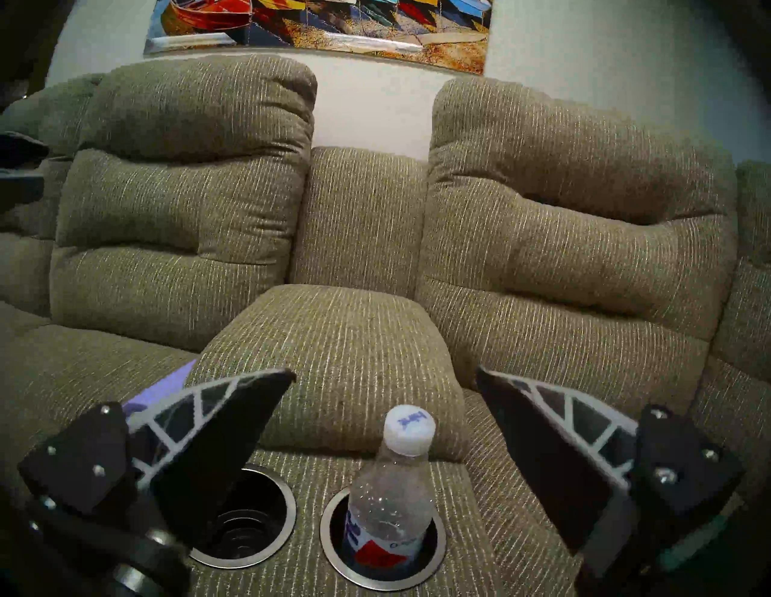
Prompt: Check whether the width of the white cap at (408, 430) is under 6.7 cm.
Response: yep

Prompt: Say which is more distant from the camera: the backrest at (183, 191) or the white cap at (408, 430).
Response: the backrest

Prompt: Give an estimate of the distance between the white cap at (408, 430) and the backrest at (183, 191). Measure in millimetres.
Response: about 617 mm

